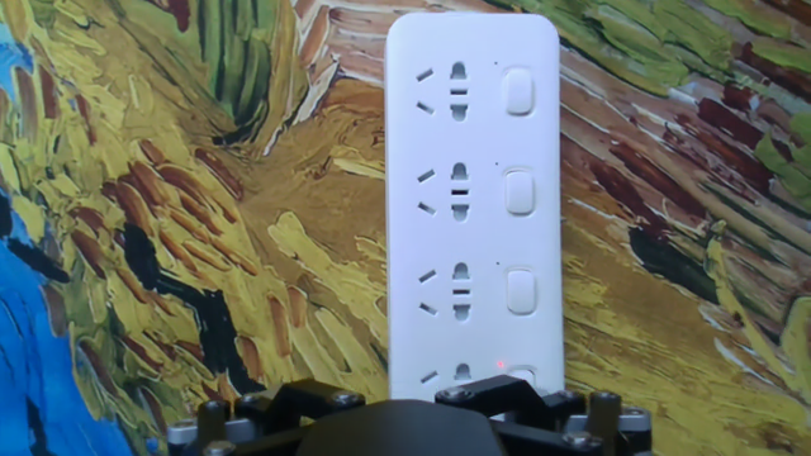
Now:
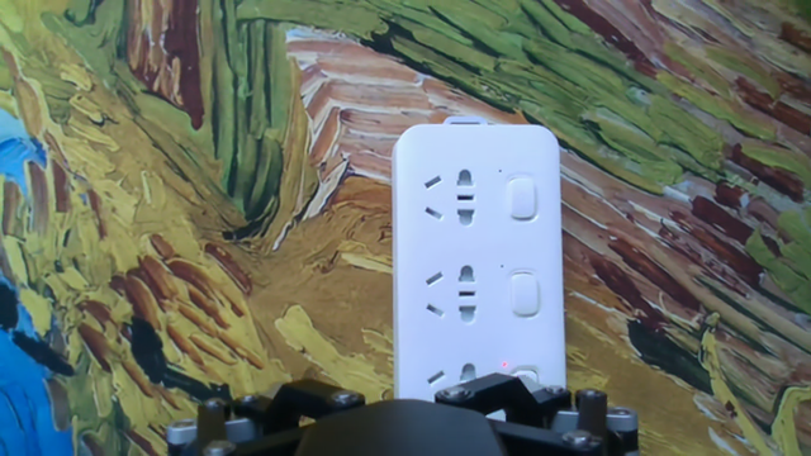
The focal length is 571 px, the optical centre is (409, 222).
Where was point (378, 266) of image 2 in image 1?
[370, 172]
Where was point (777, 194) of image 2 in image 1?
[789, 95]
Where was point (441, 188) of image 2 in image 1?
[433, 81]
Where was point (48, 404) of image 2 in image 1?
[45, 310]
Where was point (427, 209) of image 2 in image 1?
[419, 104]
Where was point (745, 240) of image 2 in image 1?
[755, 144]
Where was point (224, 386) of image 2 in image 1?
[218, 293]
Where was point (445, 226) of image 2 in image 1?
[437, 121]
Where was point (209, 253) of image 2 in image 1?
[199, 159]
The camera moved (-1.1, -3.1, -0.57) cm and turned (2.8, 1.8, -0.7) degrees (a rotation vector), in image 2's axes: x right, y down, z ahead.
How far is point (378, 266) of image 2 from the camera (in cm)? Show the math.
Match in image 1: (370, 172)
Lens distortion: small
With the camera's turn undone = (370, 172) rotated by (-2.8, -1.8, 0.7) degrees = (353, 199)
Parallax in y = 199 - 266 = -67 px
Pixels from centre = 199 - 222 = -23 px
Depth = (focal length · move down - pixels from centre · move ahead) / parallax = (571 · (-3.1) - (-23) · (-0.57)) / (-67) = (-1770.1 - 13.11) / (-67) = -1783.21 / (-67) = 26.6 cm
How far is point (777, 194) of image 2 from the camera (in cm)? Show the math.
Match in image 1: (789, 95)
Lens distortion: small
With the camera's turn undone = (789, 95) rotated by (-2.8, -1.8, 0.7) degrees = (762, 131)
Parallax in y = 131 - 194 = -63 px
Pixels from centre = 131 - 222 = -91 px
Depth = (focal length · move down - pixels from centre · move ahead) / parallax = (571 · (-3.1) - (-91) · (-0.57)) / (-63) = (-1770.1 - 51.87) / (-63) = -1821.97 / (-63) = 28.9 cm
